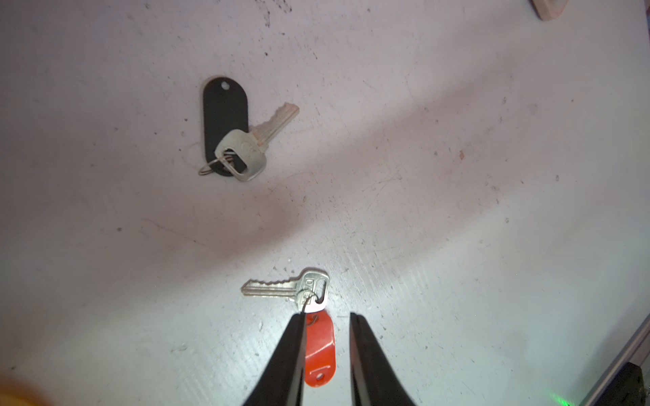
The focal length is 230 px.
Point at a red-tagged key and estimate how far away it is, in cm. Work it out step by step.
Position in the image: (319, 346)
Edges: (320, 386), (322, 310)
Size in the image = √((322 − 320)² + (386 − 310)²) = 76 px
True size ≈ 4.9 cm
Depth = focal length × true size / size in the image = 230 × 4.9 / 76 = 14.8 cm
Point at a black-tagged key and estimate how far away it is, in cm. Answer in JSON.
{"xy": [225, 122], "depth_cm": 12.4}
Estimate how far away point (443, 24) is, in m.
0.170
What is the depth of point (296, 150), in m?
0.139
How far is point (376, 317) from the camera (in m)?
0.165
